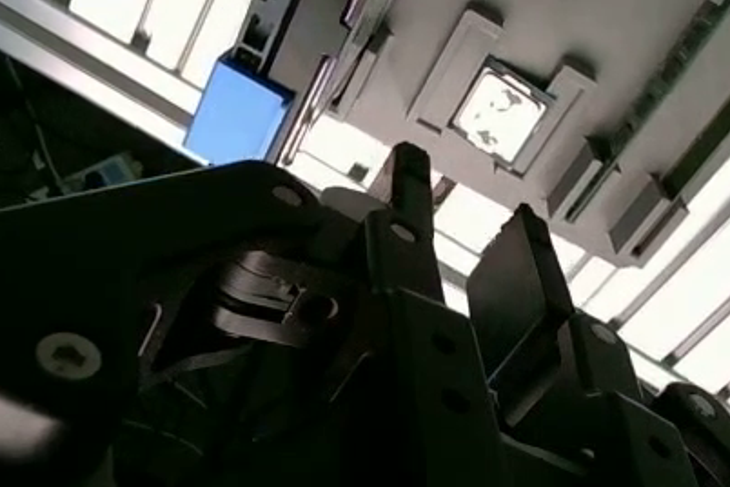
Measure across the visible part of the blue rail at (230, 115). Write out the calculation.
Actual size ~ 2.0 cm
Endpoints: (201, 101), (273, 137)
Size in the image = sqrt((273 - 201)**2 + (137 - 101)**2) = 80 px
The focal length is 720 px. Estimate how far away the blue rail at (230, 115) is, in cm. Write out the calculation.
Depth = focal length * actual size / size in the image = 720 * 2.0 / 80 = 18.0 cm
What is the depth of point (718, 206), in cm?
34.9
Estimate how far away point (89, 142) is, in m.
1.309
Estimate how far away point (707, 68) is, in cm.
30.6
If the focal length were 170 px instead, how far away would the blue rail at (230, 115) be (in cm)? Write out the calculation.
Depth = focal length * actual size / size in the image = 170 * 2.0 / 80 = 4.2 cm
